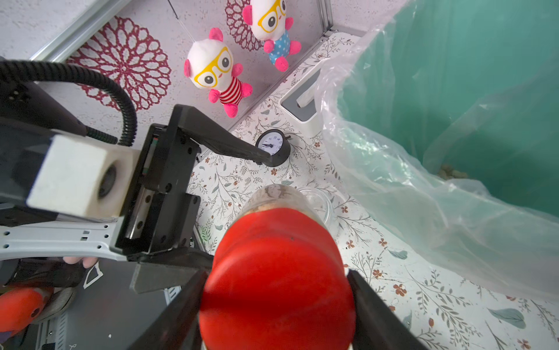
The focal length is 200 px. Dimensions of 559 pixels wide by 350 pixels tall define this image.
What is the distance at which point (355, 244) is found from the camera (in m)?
0.36

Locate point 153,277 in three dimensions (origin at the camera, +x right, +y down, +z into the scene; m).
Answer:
(-0.091, 0.073, 0.144)

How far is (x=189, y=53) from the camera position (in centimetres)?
48.1

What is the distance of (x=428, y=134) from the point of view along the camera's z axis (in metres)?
0.32

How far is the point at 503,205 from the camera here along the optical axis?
0.11m

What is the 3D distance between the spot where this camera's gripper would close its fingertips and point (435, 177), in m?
0.12

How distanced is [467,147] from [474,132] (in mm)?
24

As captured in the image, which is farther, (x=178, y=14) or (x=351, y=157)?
(x=178, y=14)

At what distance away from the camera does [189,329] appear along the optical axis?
2.91 inches

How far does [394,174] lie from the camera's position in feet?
0.44

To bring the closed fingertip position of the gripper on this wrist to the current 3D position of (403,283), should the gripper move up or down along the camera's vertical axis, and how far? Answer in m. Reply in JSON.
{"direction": "down", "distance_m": 0.116}

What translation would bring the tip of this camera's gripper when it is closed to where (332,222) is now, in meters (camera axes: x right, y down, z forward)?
(0.112, 0.046, 0.300)

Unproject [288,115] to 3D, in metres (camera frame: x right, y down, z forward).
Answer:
(0.028, -0.134, 0.500)

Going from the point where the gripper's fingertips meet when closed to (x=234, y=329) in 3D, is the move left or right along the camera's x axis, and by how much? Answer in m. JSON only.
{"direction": "left", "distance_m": 0.017}

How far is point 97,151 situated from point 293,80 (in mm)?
629

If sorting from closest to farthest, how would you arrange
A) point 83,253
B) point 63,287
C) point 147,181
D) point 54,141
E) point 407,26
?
point 54,141
point 147,181
point 407,26
point 83,253
point 63,287

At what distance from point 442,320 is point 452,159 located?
0.734ft

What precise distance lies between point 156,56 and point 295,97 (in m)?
0.38

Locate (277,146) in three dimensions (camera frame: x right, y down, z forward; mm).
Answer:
(0, -60, 498)

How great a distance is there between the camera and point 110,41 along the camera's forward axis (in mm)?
448

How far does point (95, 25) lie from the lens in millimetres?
402

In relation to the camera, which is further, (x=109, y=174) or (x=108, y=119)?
(x=108, y=119)

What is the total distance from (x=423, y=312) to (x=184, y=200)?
1.191 ft

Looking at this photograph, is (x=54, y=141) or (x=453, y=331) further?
(x=453, y=331)

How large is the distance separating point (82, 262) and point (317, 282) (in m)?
0.87

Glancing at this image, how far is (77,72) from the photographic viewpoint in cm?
11.6

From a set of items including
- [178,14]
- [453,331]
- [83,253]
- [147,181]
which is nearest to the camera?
[147,181]
